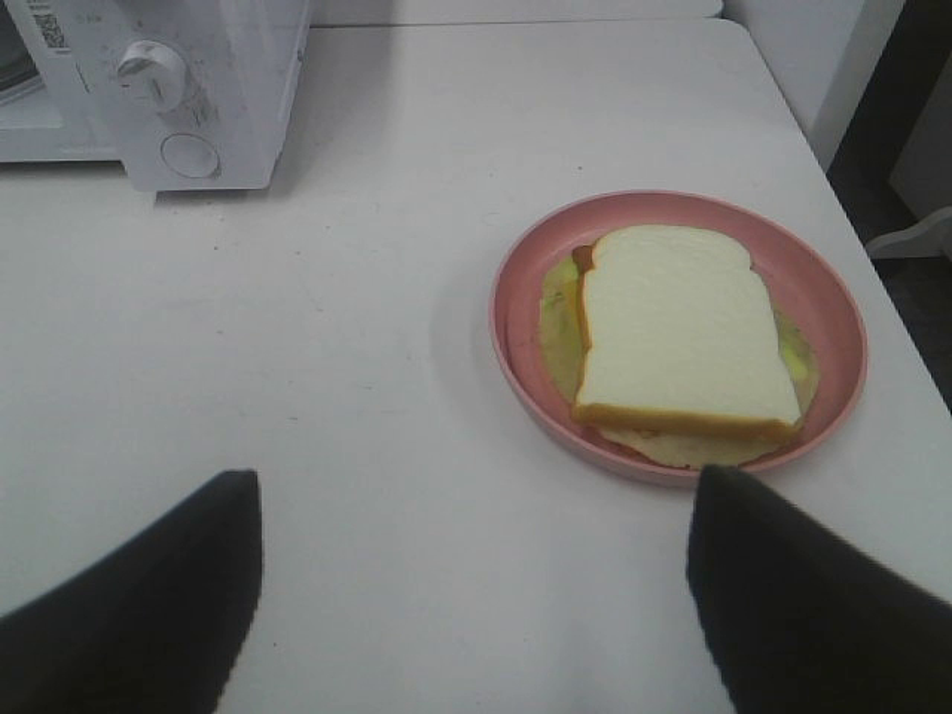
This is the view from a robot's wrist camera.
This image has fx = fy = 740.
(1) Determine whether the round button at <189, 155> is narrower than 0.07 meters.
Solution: yes
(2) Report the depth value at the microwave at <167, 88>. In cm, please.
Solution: Estimated at 43.5 centimeters.
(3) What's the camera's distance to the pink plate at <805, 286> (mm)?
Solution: That's 450 millimeters.
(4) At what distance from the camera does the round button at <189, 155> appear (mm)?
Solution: Estimated at 492 millimeters.
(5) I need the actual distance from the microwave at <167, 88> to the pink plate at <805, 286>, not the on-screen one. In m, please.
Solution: 0.394 meters or so.
